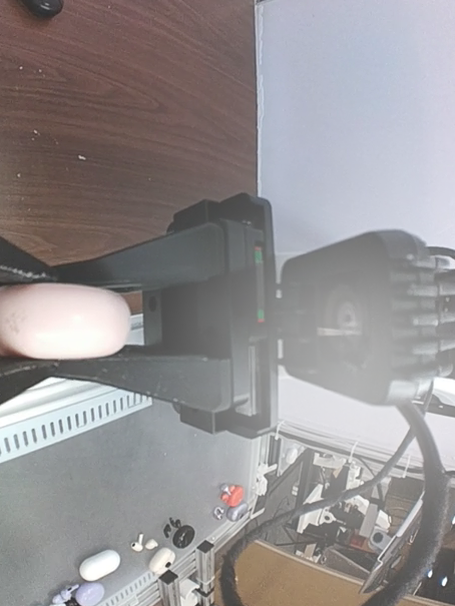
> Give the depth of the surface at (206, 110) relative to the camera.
476 millimeters
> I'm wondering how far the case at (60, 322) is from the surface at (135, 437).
397 millimeters
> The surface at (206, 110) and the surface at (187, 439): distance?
527 millimeters
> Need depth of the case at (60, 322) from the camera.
77 millimeters
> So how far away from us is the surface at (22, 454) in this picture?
289 millimeters
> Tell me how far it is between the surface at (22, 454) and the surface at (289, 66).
819 millimeters
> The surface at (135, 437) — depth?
422 millimeters
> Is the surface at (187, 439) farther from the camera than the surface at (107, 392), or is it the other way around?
The surface at (187, 439)
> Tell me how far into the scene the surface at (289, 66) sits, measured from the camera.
600 millimeters
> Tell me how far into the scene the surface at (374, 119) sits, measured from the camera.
522 millimeters
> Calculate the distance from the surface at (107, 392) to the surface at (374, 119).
626 millimeters
